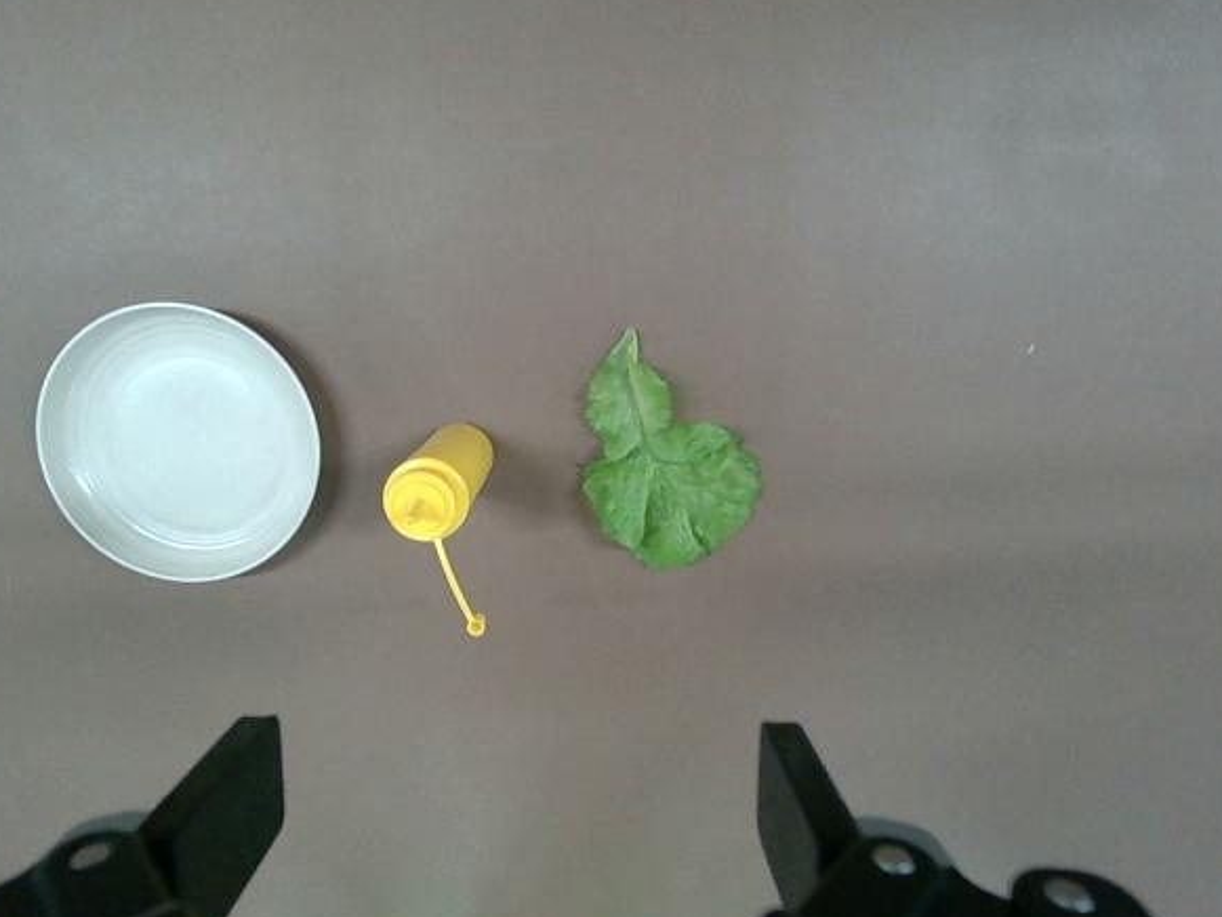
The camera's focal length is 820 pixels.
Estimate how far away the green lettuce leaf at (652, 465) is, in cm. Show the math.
Real size ≈ 14.1 cm
Opposite edges: (588, 398), (723, 539)
Size in the image = √((723 - 588)² + (539 - 398)²) = 195 px
Depth = focal length · real size / size in the image = 820 · 14.1 / 195 = 59.3 cm
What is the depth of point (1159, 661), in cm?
61.2
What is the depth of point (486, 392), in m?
0.579
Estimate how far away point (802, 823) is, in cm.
11.8
